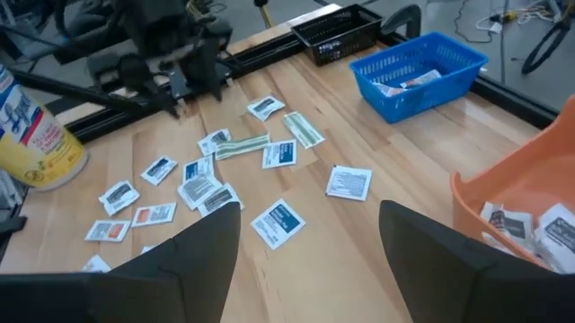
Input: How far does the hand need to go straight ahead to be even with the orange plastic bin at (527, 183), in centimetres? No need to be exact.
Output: Estimated 18cm.
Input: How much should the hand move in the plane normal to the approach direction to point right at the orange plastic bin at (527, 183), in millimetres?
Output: Shift 247mm right and 72mm down.
